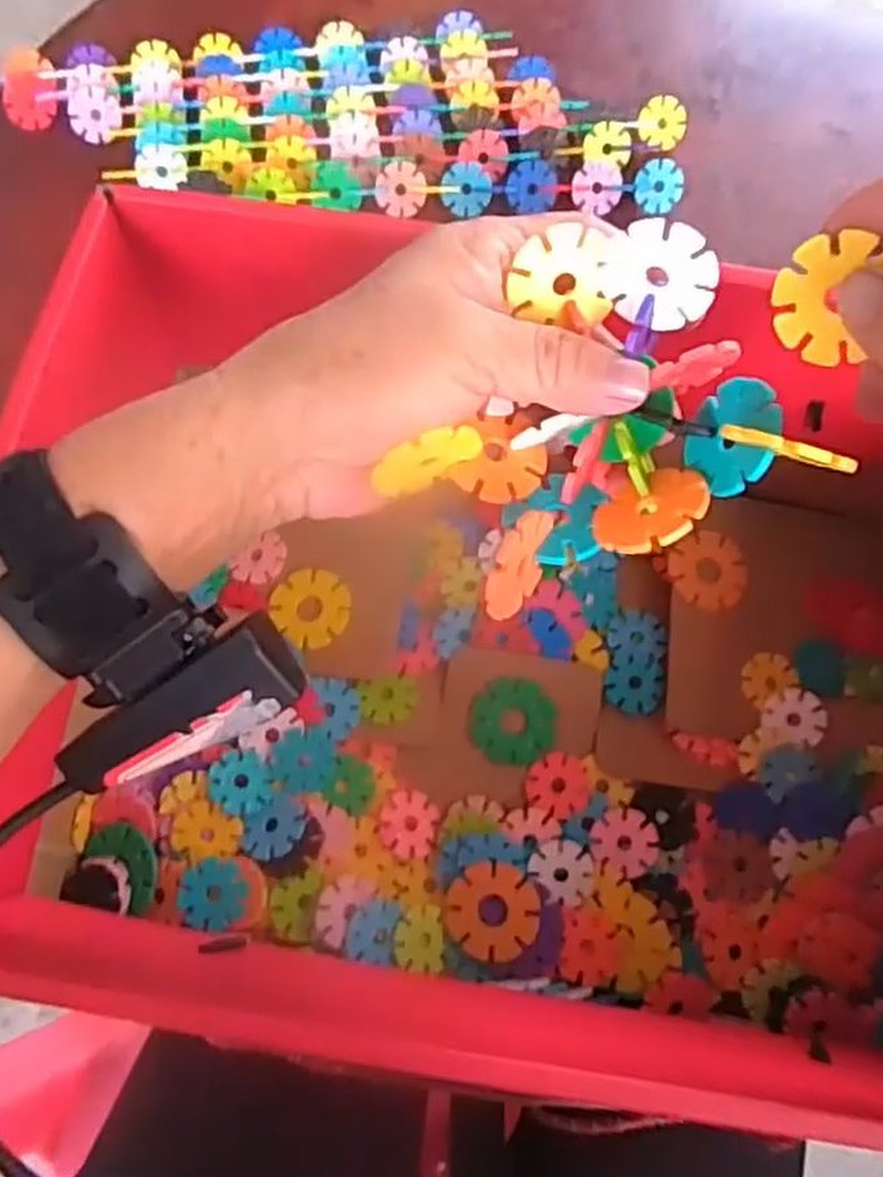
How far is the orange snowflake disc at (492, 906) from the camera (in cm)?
41.2
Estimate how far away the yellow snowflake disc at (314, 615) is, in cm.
46.0
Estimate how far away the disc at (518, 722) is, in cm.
45.6
